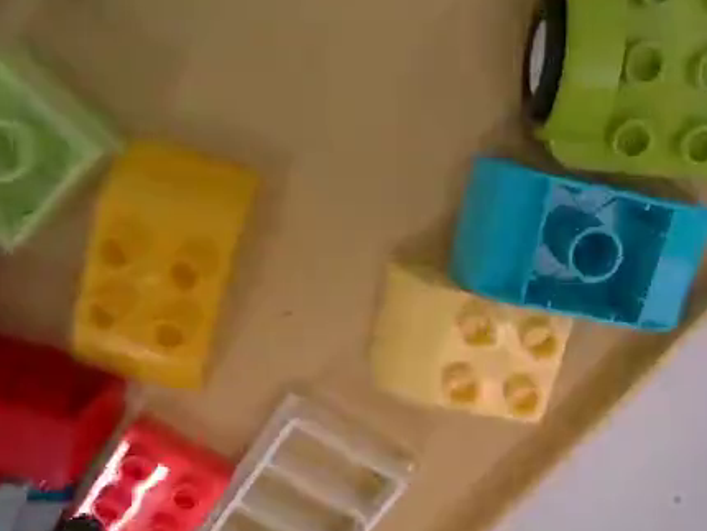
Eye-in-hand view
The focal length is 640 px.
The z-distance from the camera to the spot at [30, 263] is 7.1 in.
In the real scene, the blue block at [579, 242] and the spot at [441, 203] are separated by 1.5 in, point to point.
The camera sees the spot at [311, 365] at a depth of 7.2 in.
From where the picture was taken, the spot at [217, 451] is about 7.6 in away.
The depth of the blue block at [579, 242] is 6.0 in.
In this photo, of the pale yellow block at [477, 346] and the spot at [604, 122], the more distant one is the pale yellow block at [477, 346].
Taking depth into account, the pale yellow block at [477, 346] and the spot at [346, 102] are 2.7 in apart.
